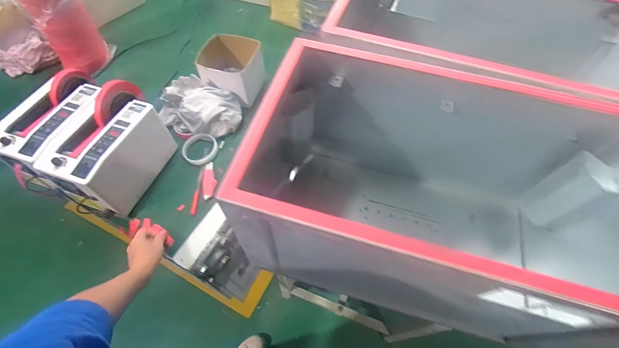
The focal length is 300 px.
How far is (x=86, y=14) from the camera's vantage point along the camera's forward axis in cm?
88.6

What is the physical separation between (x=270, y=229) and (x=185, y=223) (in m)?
0.33

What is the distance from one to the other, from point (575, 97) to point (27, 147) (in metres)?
0.96

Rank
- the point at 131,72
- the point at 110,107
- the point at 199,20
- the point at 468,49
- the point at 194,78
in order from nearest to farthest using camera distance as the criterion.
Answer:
the point at 110,107
the point at 194,78
the point at 468,49
the point at 131,72
the point at 199,20

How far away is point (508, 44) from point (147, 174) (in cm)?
93.2

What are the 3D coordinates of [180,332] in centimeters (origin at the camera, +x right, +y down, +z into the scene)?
(-51.8, 63.8, 121.9)

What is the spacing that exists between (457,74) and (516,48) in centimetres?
36.2

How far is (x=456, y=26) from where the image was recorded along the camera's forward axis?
790mm

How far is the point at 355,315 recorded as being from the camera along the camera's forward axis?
3.717 ft

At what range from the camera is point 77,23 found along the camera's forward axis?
0.87m

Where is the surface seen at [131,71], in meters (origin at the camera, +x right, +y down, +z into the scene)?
(-0.546, -0.313, 0.930)

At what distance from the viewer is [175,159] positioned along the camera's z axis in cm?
74.1

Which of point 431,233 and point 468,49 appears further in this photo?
point 468,49

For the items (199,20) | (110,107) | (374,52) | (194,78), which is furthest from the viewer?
(199,20)

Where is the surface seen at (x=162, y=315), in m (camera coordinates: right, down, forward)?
(-0.587, 0.565, 1.213)

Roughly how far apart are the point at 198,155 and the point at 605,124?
793mm

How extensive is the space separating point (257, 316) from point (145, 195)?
0.80 metres

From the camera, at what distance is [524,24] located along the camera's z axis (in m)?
0.72

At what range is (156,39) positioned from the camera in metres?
1.01

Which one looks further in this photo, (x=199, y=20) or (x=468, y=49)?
(x=199, y=20)

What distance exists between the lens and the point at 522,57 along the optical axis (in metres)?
0.77

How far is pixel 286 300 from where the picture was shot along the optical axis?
50.05 inches

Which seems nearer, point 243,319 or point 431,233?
point 431,233
